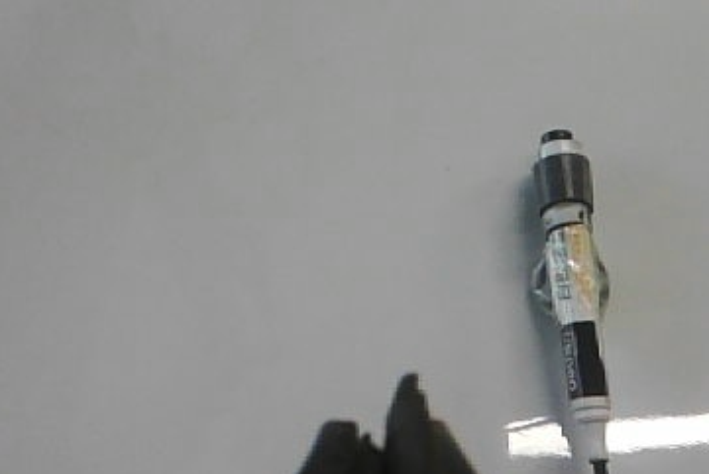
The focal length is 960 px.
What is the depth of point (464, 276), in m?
0.40
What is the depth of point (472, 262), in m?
0.40
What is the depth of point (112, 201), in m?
0.41
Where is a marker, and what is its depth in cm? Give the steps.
Location: (576, 294)
Edge pixels: (566, 130), (578, 454)
Size in pixels = √((578 − 566)² + (454 − 130)²) = 324 px
True size ≈ 12.9 cm
Depth = focal length × true size ÷ size in pixels = 960 × 12.9 ÷ 324 = 38.2 cm
